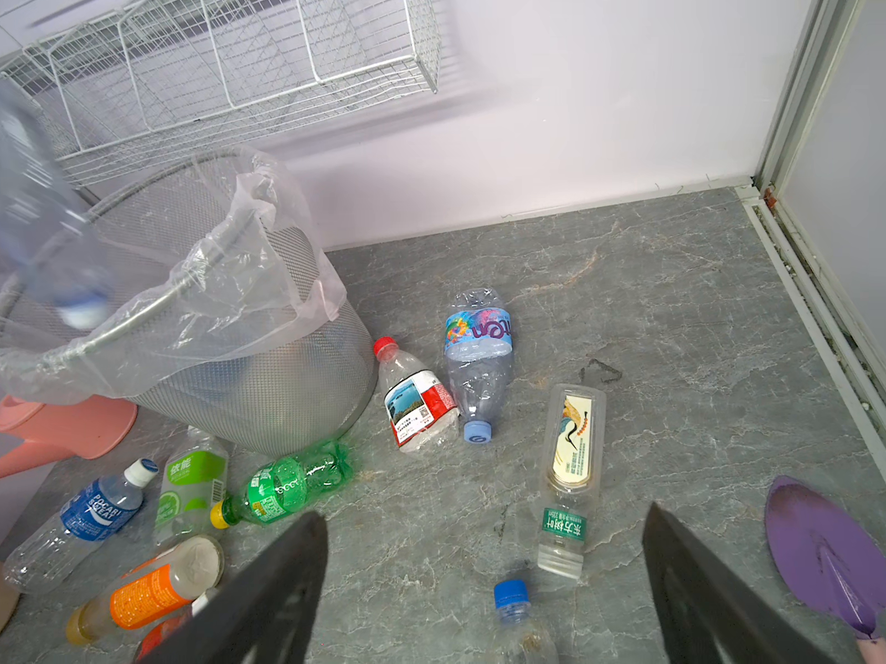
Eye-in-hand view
Operator: Compared with 9.6 cm, is the green bottle @ (x=285, y=485) narrower?
Options: No | Yes
Robot: Yes
Operator: Could you work out how the blue-capped bottle @ (x=108, y=501) must move to reach the green bottle @ (x=285, y=485), in terms of the camera's left/right, up/down and forward/back?
Options: 25.5 cm to the left, 4.2 cm down and 5.5 cm back | 25.5 cm to the right, 4.2 cm up and 5.5 cm back | 25.5 cm to the right, 4.2 cm down and 5.5 cm back | 25.5 cm to the left, 4.2 cm up and 5.5 cm back
Robot: 25.5 cm to the right, 4.2 cm up and 5.5 cm back
Operator: With the purple trowel as the goal, is the required motion of the colourful label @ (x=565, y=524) to the left or to the right in the image?
Options: left | right
Robot: right
Operator: So to get the blue-capped bottle @ (x=108, y=501) to the purple trowel, are we moving it closer to the camera or farther from the camera?
Options: farther | closer
Robot: closer
